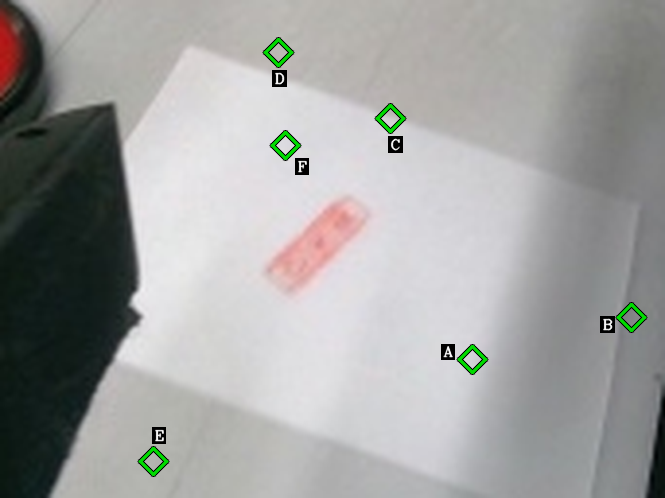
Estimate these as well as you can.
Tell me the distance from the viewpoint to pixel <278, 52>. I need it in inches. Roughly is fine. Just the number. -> 11
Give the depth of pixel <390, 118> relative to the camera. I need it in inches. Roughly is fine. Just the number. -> 10
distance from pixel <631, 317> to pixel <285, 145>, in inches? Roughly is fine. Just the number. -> 4
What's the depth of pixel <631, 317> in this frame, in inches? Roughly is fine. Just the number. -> 9
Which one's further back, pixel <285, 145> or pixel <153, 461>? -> pixel <285, 145>
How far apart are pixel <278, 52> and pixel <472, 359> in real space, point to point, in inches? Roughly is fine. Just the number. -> 5
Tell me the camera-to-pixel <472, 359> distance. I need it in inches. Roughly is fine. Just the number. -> 9
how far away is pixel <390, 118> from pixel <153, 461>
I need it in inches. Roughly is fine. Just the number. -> 5
